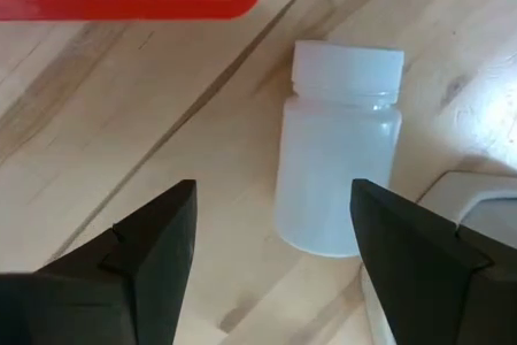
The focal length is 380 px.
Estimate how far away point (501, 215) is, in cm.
15.5
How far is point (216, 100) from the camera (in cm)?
13.8
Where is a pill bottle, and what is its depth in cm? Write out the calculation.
Position in the image: (337, 144)
Edge pixels: (325, 255), (350, 47)
Size in the image = sqrt((350 - 325)^2 + (255 - 47)^2) = 209 px
True size: about 6.9 cm
Distance from the camera = focal length * true size / size in the image = 380 * 6.9 / 209 = 12.5 cm
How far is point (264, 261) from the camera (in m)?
0.167
